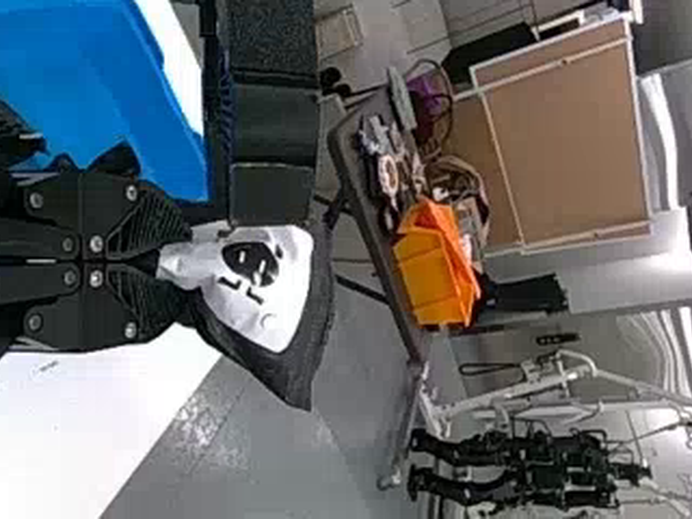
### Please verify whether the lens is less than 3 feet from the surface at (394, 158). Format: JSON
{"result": false}

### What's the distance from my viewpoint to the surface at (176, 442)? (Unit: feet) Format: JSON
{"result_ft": 5.0}

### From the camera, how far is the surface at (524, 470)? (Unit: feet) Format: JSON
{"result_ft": 8.6}

